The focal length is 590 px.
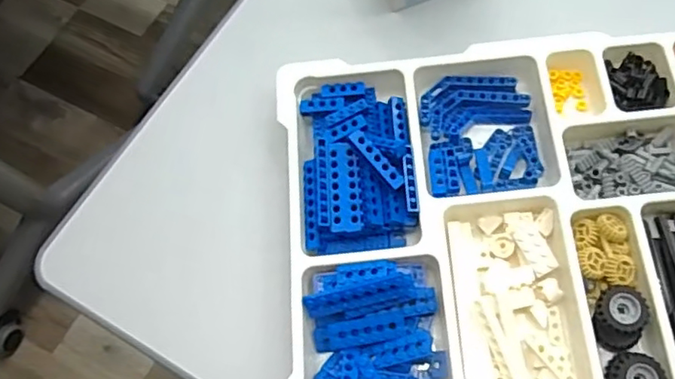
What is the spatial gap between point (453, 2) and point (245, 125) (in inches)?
7.99

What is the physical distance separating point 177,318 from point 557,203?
32.0 cm

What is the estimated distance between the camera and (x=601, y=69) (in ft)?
1.288

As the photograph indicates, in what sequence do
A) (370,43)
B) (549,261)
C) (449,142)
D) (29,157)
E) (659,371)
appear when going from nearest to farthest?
(659,371), (549,261), (449,142), (370,43), (29,157)

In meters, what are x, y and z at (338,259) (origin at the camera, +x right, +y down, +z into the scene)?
(0.002, 0.045, 0.378)

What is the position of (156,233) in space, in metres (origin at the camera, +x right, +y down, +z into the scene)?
(-0.141, 0.035, 0.488)

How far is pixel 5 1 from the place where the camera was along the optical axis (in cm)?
130.8

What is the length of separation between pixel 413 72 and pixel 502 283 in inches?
6.30

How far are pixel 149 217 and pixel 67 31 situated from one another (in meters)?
0.978

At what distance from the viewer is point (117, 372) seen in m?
1.021

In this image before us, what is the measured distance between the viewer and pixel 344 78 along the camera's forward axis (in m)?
0.430

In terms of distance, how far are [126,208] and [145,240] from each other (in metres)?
0.031

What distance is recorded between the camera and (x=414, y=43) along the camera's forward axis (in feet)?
1.544

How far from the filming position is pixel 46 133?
48.93 inches

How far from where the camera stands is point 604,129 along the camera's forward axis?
38.3 cm

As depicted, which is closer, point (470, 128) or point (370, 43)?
point (470, 128)

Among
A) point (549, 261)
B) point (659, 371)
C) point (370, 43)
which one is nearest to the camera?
point (659, 371)

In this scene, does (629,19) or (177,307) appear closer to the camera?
(629,19)

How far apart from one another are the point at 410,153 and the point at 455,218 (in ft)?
0.176

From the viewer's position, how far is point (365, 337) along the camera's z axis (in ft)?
1.210

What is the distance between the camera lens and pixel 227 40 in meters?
0.479

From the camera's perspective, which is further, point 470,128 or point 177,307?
point 177,307

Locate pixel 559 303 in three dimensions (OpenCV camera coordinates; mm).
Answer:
(142, 73, 362)
